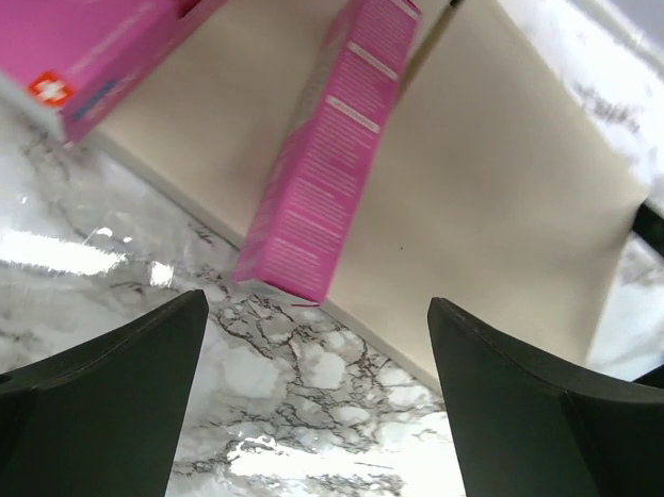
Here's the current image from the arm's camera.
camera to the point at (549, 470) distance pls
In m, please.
0.065 metres
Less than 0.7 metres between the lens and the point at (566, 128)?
yes
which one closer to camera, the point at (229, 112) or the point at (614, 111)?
the point at (229, 112)
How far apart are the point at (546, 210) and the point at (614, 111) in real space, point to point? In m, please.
0.182 metres
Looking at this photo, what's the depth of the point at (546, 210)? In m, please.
0.296 metres
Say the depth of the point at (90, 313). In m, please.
0.189 metres
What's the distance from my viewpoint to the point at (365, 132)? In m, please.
0.188 metres
